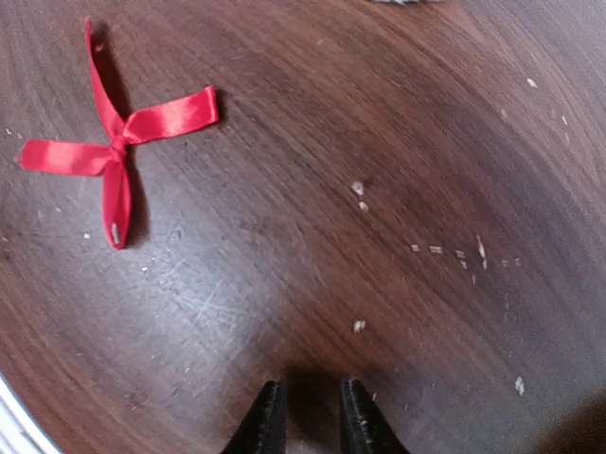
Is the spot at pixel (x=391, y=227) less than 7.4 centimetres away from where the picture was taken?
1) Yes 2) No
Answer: 2
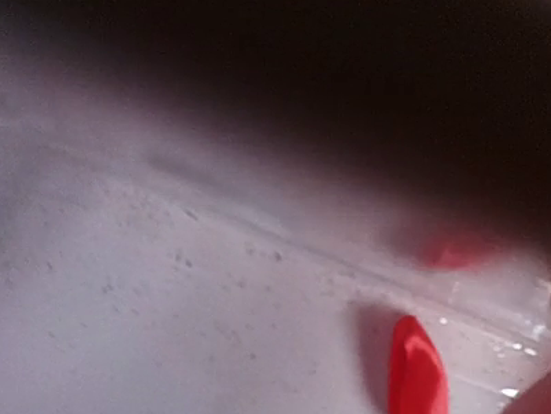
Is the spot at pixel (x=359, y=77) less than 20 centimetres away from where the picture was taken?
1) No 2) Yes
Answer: 2
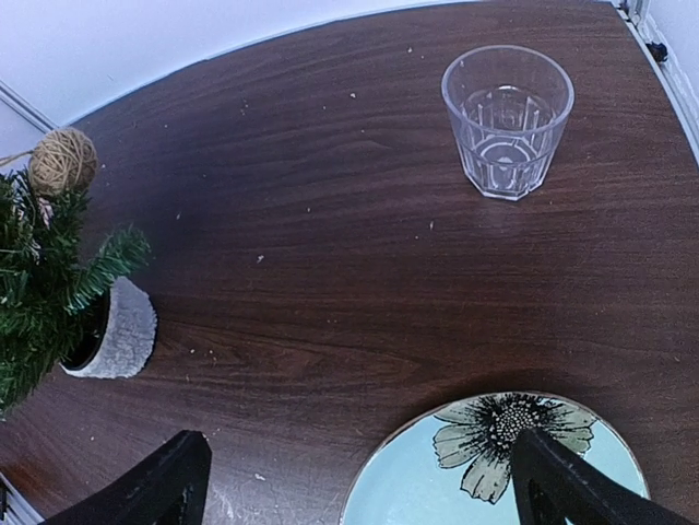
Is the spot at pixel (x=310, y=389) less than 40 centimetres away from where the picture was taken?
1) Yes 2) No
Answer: 1
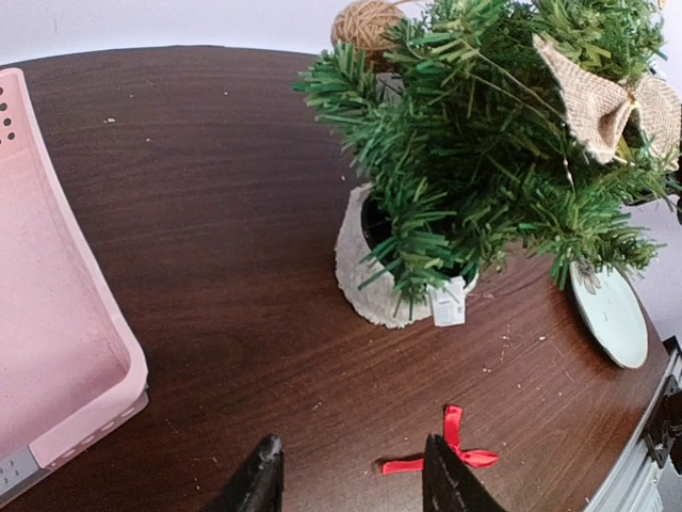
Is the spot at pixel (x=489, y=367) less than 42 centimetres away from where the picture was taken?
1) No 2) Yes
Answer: 2
